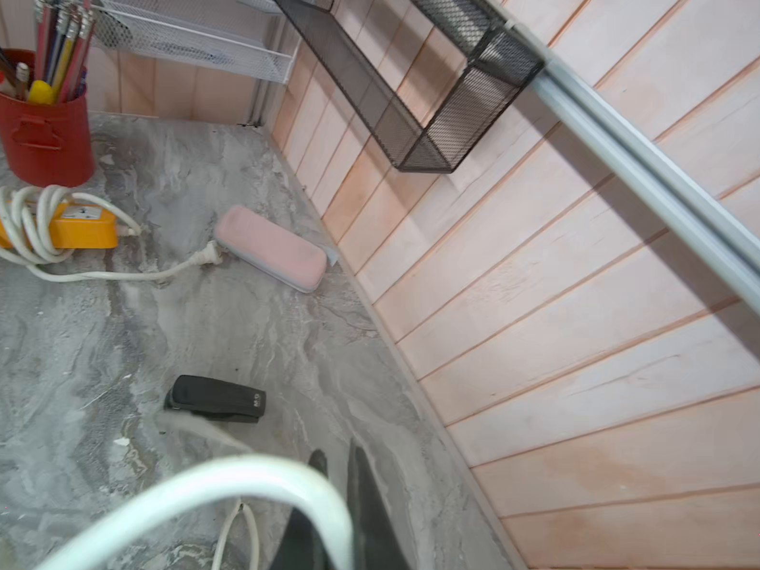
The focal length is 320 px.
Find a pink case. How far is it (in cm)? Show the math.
Location: (280, 253)
Edges: (220, 219), (321, 276)
Span in the image = √((321 − 220)² + (276 − 219)²) = 116 px
Real span ≈ 16.7 cm
Distance from the camera = focal length × real span / span in the image = 320 × 16.7 / 116 = 46.1 cm
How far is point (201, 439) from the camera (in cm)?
34.7
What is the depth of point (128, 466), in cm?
30.9
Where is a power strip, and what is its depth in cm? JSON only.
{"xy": [81, 226], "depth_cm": 35.1}
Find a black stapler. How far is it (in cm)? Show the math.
Location: (212, 399)
Edges: (170, 389), (264, 411)
Span in the image = √((264 − 170)² + (411 − 389)²) = 97 px
Real span ≈ 9.9 cm
Distance from the camera = focal length × real span / span in the image = 320 × 9.9 / 97 = 32.7 cm
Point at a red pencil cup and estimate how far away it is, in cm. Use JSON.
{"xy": [43, 135], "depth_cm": 36.9}
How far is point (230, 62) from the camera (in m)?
0.534
